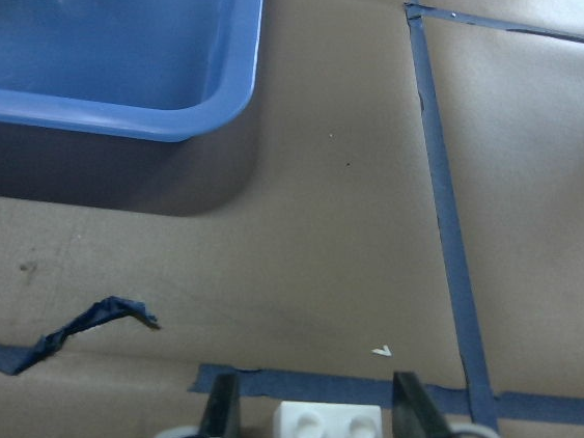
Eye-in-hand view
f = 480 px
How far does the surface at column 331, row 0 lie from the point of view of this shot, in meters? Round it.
0.31 meters
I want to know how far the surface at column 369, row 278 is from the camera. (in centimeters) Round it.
20 centimeters
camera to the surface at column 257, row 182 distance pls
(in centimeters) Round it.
22 centimeters
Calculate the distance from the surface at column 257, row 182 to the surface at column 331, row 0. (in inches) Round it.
6 inches
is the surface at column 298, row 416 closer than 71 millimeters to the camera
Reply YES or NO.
NO
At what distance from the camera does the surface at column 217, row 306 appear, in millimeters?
181 millimeters
